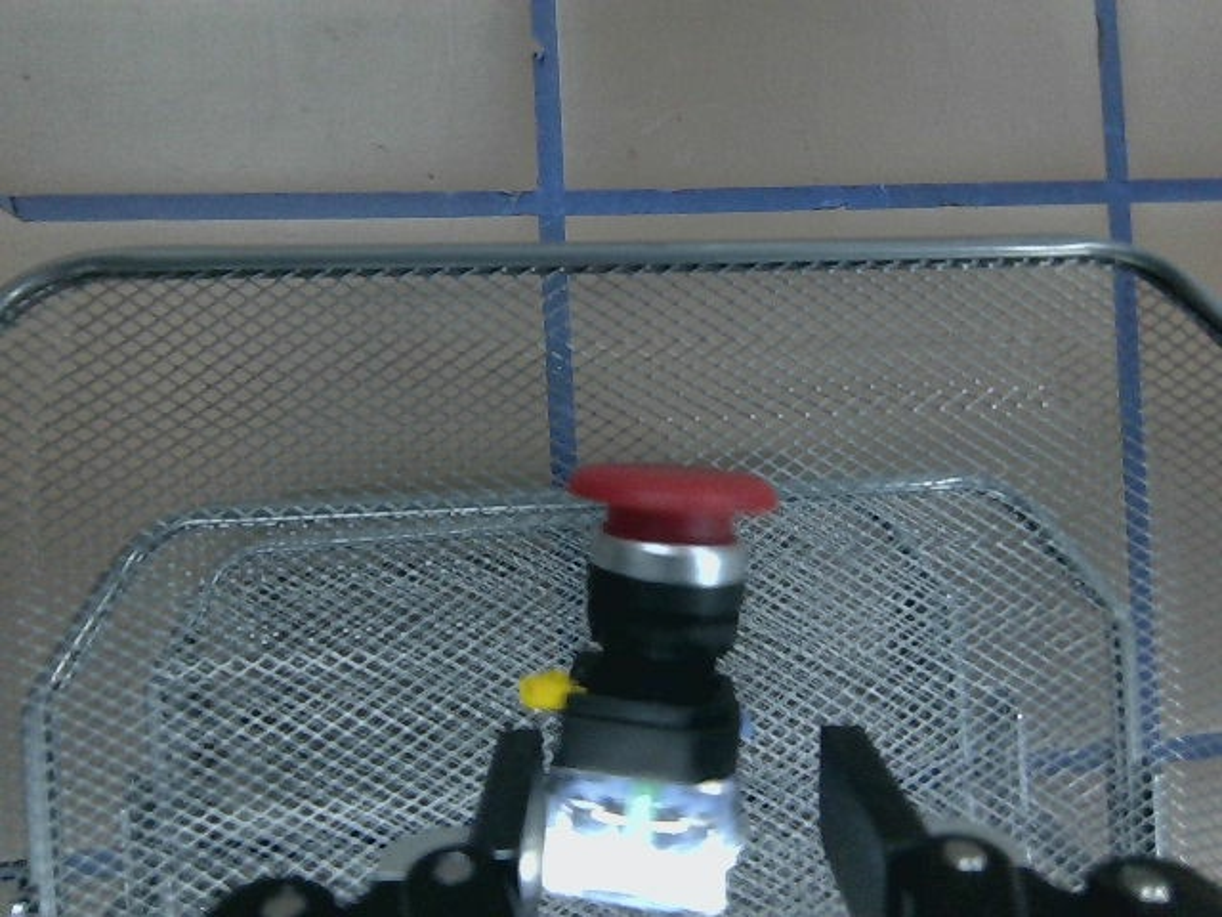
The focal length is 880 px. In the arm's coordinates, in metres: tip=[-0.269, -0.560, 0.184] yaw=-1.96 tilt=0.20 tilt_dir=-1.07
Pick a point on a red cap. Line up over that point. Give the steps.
Red cap: at (673, 505)
Spot straight below the gripper: (646, 728)
Error right in the image ≈ 0.011 m
Error up in the image ≈ 0.050 m
Image right, in the arm's axes = (cos(yaw), sin(yaw)) = (cos(-1.96), sin(-1.96)) = (-0.379, -0.925)
Image up, in the arm's axes = (-sin(yaw), cos(yaw)) = (0.925, -0.379)
Move = error right × image right + error up × image up = 0.011 × (-0.379, -0.925) + 0.050 × (0.925, -0.379) = (0.042, -0.029) m
Target = tip + move = (-0.269, -0.560) + (0.042, -0.029) = (-0.227, -0.589) m
Length of the move = √(0.042² + (-0.029)²) = 0.051 m
Lined up before moving (within 0.02 m)? 0.051 ≥ 0.02, so no
